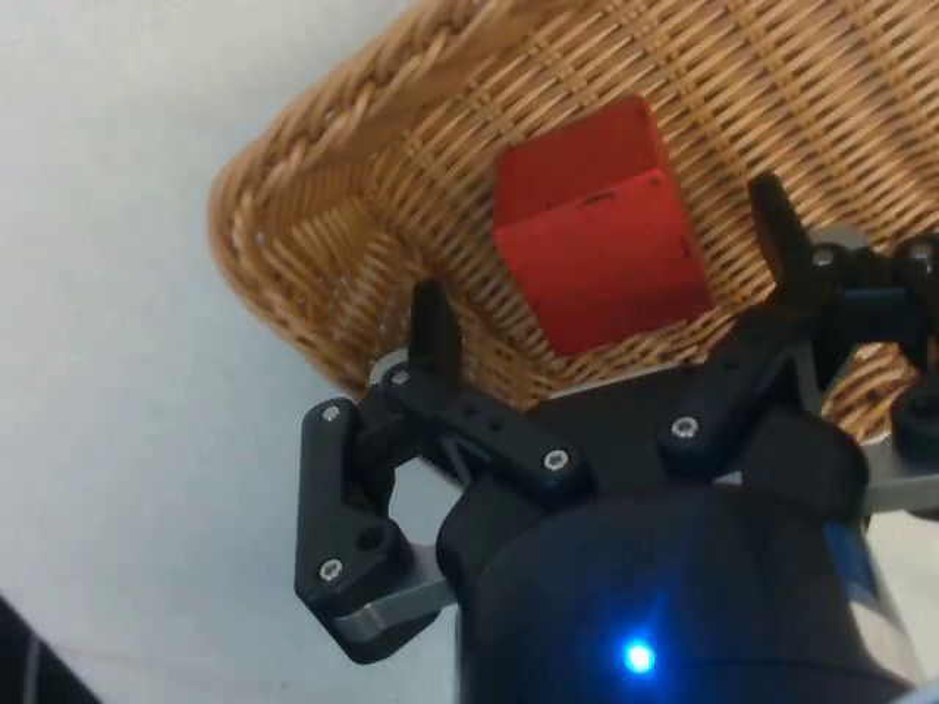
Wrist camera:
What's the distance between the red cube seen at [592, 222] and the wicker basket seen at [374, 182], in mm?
87 millimeters
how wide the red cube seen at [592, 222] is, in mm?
49 millimeters
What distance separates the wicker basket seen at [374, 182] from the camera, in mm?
291 millimeters
